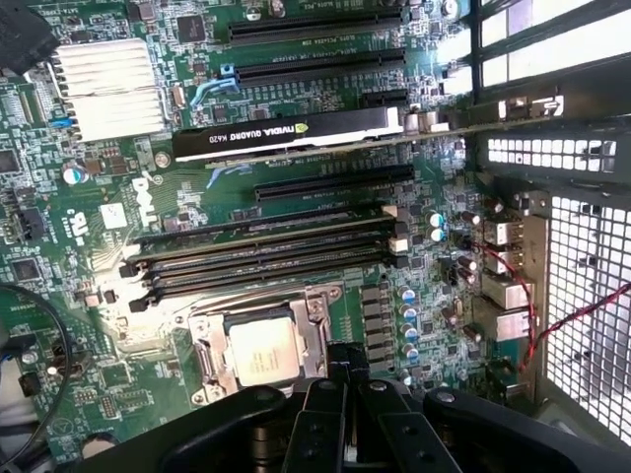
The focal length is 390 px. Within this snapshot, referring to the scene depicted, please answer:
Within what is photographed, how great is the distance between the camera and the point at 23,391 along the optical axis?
223mm

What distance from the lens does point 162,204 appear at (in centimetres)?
21.4

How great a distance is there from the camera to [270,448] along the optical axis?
95 mm

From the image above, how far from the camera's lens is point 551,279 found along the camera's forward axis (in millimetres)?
213

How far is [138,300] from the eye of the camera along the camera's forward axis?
20.8 cm

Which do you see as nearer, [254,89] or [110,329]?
[254,89]

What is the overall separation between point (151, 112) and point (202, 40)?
4.5 centimetres

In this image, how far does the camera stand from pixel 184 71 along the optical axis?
19.9cm

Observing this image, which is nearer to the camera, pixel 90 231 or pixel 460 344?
pixel 90 231

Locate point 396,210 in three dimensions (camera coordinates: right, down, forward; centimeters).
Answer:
(4.4, -1.7, 21.1)

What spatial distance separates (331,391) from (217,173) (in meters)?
0.146

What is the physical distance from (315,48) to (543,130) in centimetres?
11.9

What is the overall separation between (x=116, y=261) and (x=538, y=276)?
0.241 metres

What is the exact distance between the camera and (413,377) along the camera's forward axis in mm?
264

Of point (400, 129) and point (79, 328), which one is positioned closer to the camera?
point (400, 129)

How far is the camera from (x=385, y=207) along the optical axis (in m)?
0.210

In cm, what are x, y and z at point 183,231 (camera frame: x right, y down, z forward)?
(-7.4, -0.6, 21.9)
